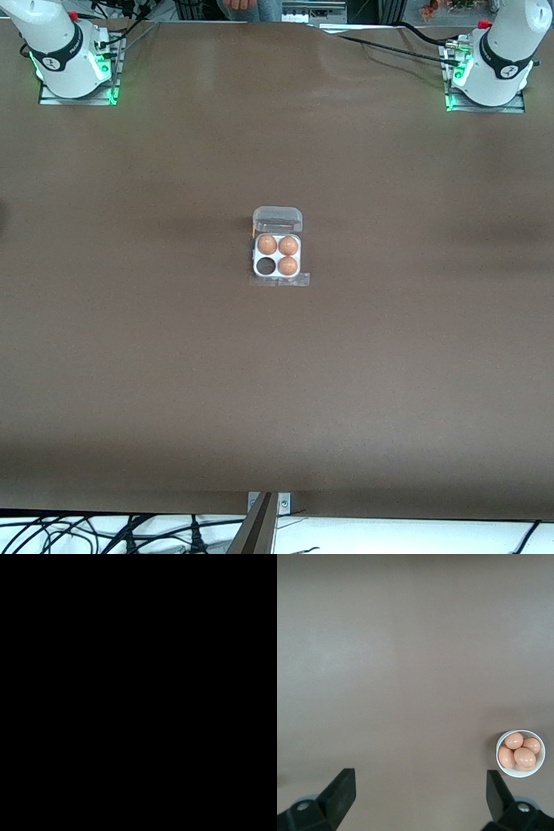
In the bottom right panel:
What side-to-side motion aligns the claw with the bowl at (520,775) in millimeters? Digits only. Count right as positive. 214
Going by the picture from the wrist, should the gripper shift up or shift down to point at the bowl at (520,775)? down
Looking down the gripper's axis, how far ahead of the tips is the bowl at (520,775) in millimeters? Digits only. 350
